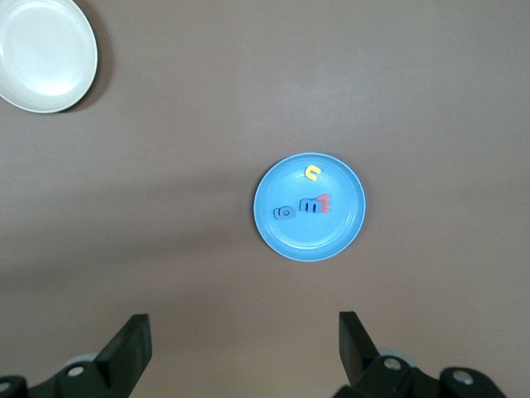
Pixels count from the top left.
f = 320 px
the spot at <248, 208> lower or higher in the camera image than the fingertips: higher
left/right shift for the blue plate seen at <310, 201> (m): right: 0.094
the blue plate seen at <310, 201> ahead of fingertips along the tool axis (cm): 42.3
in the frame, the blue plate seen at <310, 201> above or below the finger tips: above
